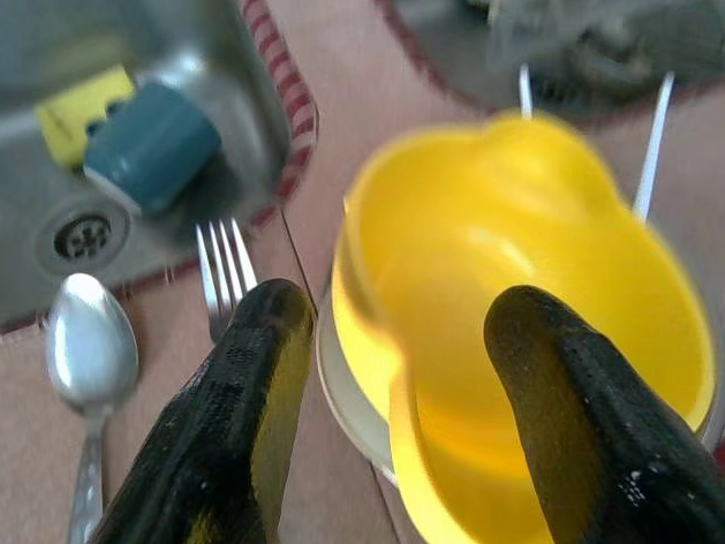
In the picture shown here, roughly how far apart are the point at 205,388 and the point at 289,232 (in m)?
0.16

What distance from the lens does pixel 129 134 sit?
0.37 metres

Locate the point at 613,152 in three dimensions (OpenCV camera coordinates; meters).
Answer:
(0.128, -0.061, 0.234)

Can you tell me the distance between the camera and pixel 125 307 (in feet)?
0.70

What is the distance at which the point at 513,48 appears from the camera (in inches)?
17.79

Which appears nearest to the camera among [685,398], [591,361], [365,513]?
[591,361]

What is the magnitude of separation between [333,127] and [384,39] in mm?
74

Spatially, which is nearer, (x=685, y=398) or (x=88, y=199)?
(x=685, y=398)

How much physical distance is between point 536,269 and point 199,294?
0.15 m

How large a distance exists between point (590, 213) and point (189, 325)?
17.1cm

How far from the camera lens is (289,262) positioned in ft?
0.71

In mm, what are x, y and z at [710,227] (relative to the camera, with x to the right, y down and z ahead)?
(163, -21, 214)

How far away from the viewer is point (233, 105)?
457mm

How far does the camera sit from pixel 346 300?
111 millimetres

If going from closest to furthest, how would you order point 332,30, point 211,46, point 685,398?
1. point 685,398
2. point 332,30
3. point 211,46

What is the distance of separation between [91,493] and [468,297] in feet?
0.53

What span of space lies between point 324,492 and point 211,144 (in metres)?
0.33

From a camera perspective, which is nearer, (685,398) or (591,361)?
(591,361)

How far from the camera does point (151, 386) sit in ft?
0.65

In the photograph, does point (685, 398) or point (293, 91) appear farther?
point (293, 91)

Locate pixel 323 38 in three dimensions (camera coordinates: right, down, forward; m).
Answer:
(-0.024, -0.142, 0.282)

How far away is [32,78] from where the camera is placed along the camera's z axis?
0.43 meters

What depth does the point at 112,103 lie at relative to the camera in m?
0.44
